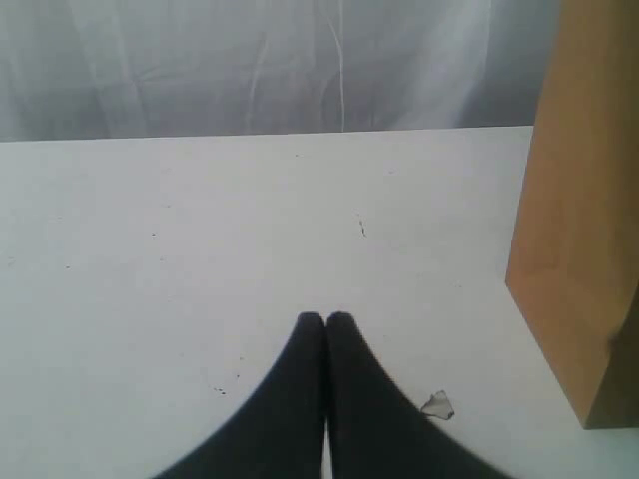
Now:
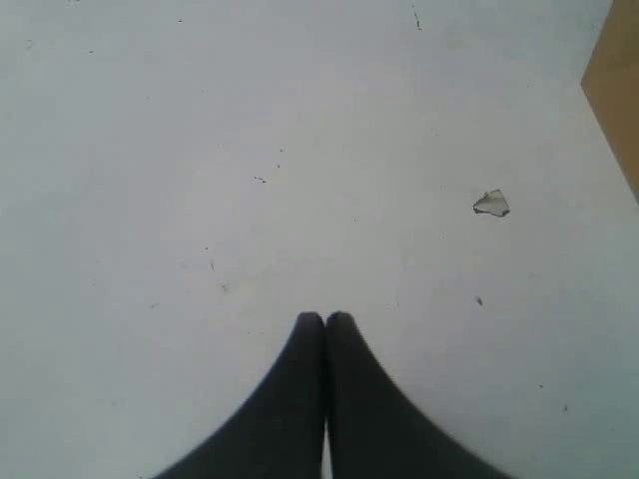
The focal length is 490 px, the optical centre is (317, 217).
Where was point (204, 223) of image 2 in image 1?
[164, 441]
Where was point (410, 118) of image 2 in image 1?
[360, 319]
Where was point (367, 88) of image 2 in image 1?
[321, 291]
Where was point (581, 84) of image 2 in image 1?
[505, 282]
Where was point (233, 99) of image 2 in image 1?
[198, 307]
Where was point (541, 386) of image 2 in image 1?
out of view
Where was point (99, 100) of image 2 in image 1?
[71, 314]
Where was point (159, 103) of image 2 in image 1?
[128, 314]
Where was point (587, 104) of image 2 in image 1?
[512, 302]
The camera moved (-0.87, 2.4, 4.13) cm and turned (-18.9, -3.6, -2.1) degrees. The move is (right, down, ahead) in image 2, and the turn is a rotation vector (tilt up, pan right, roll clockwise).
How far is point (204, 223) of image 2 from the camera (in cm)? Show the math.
Same point in image 1: (164, 441)
Lens distortion: small
Corrected for the turn = (164, 441) rotated by (18.9, 3.6, 2.1) degrees = (204, 259)
Disparity in y = 259 - 223 = 36 px
Pixels from centre = 259 - 217 = 42 px
Depth = (focal length · move down - pixels from centre · move ahead) / disparity = (490 · 2.4 - 42 · 4.13) / 36 = (1176 - 173.46) / 36 = 1002.54 / 36 = 27.8 cm
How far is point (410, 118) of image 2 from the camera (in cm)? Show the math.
Same point in image 1: (360, 319)
Lens distortion: small
Corrected for the turn = (360, 319) rotated by (18.9, 3.6, 2.1) degrees = (390, 158)
Disparity in y = 158 - 118 = 40 px
Pixels from centre = 158 - 217 = -59 px
Depth = (focal length · move down - pixels from centre · move ahead) / disparity = (490 · 2.4 - (-59) · 4.13) / 40 = (1176 - (-243.67)) / 40 = 1419.67 / 40 = 35.5 cm
